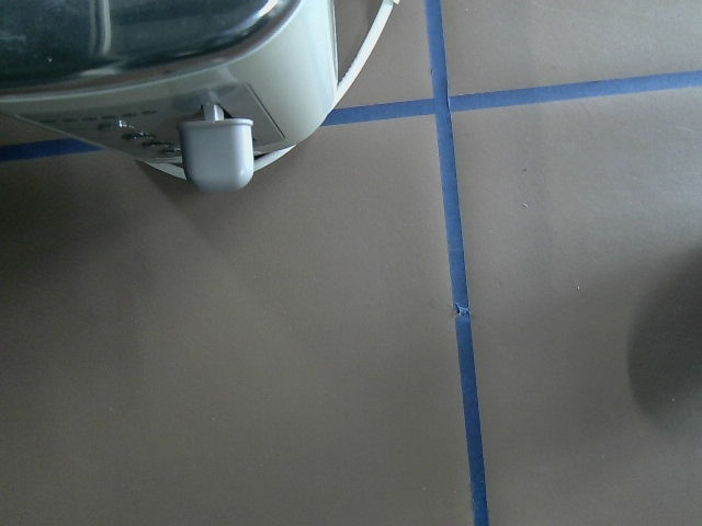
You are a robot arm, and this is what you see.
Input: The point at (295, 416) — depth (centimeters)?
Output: The depth is 33.9 centimeters.
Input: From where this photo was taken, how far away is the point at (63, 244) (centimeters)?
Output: 33.3 centimeters.
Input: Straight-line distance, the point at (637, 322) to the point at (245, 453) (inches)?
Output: Around 10.7 inches.
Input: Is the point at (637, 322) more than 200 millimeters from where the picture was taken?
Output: yes
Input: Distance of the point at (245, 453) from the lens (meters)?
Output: That's 0.340 meters.
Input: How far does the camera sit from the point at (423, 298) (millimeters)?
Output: About 334 millimeters from the camera.
